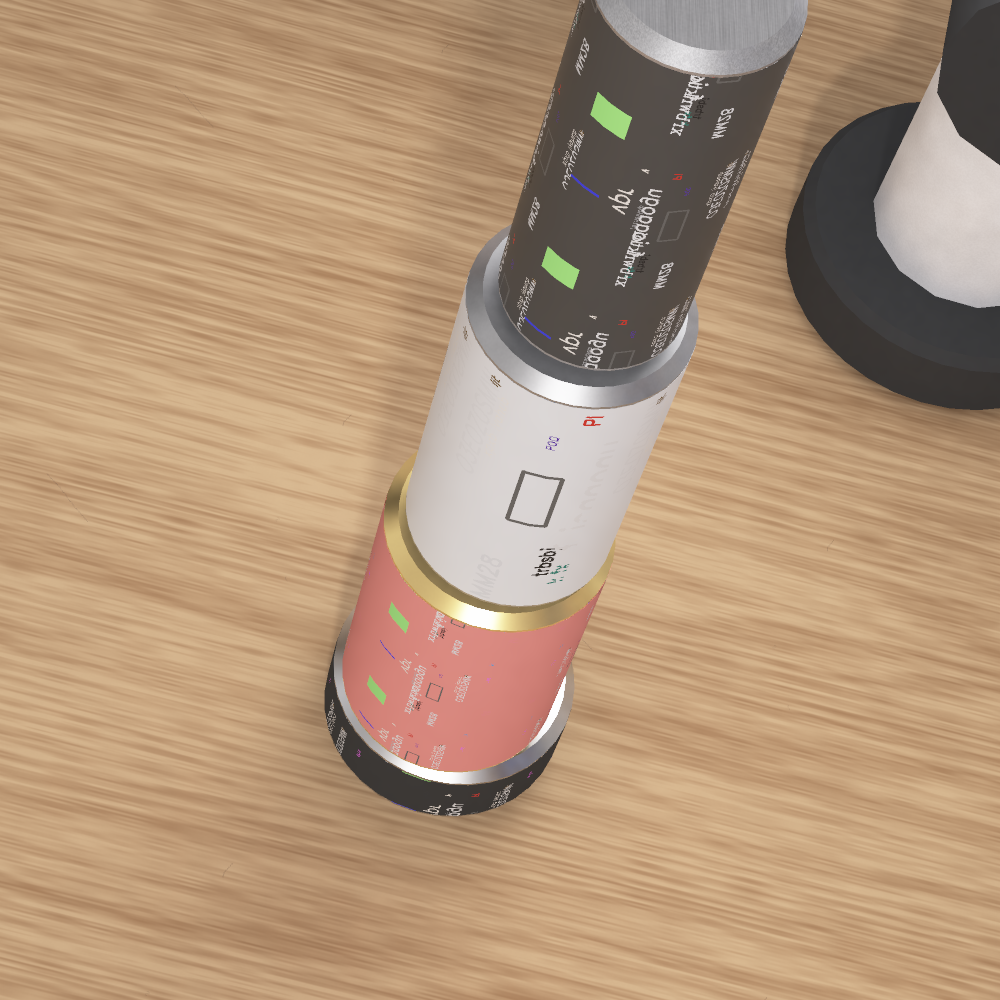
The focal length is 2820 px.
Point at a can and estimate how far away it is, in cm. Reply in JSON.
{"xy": [639, 170], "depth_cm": 68.9}
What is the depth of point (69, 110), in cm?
111.5
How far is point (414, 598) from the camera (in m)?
0.871
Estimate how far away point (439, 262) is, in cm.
110.9
